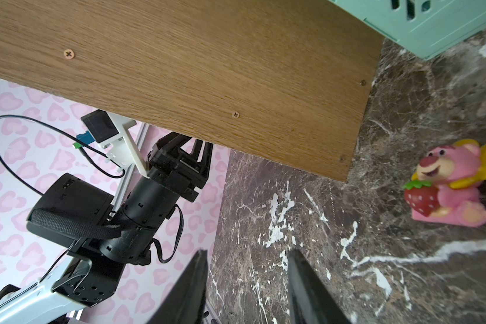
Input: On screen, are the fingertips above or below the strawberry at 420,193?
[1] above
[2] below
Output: 2
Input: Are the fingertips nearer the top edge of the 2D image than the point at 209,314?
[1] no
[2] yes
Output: 2
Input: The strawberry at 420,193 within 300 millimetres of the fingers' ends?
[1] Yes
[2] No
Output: 1
